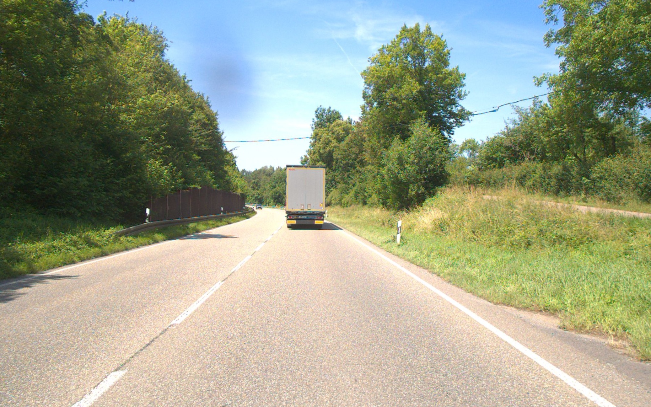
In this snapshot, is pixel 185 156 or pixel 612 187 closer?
pixel 612 187

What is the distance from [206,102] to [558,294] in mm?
65570

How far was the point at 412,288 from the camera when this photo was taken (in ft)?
35.1

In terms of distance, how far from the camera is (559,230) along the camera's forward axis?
15.6 metres

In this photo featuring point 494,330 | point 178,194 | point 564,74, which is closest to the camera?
point 494,330

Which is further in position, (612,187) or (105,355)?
(612,187)

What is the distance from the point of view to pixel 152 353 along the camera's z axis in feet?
19.3

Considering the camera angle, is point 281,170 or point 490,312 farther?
point 281,170

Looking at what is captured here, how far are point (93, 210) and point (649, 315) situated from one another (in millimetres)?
23091

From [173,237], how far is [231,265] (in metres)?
13.0

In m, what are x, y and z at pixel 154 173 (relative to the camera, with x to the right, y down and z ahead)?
(-10.24, -1.68, 34.28)

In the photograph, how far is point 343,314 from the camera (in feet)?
26.5

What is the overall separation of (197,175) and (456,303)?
37.9 metres

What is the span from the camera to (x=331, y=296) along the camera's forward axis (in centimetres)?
968

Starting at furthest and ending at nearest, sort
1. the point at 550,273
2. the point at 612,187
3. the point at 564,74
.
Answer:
1. the point at 564,74
2. the point at 612,187
3. the point at 550,273

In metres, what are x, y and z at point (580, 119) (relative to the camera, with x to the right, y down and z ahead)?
(15.36, -4.81, 34.51)

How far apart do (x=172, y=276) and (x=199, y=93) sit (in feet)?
178

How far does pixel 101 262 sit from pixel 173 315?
840 cm

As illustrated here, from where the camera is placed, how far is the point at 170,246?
21421 mm

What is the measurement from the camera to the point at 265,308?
8.51m

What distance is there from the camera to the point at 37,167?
76.7ft

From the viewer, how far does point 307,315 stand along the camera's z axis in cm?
798

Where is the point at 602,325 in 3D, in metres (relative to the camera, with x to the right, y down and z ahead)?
(3.54, 1.48, 7.31)
